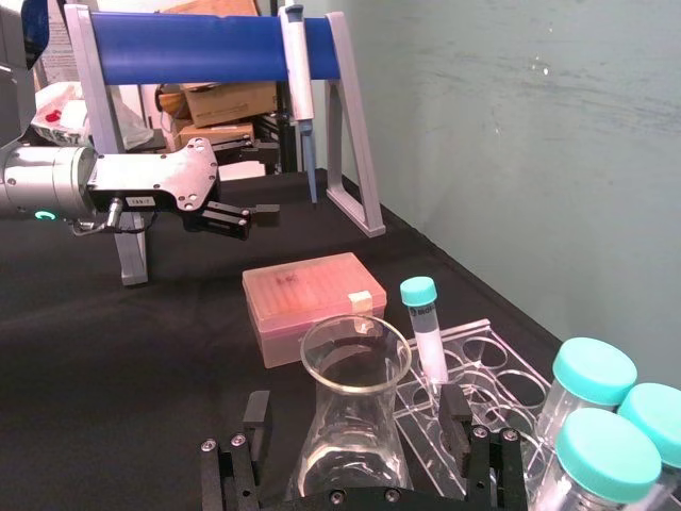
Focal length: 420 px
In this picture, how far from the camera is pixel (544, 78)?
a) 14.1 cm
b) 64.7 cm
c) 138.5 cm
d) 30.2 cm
b

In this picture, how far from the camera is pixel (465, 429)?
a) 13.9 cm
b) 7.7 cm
a

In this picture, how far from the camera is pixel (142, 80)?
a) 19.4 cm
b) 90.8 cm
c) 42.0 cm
c

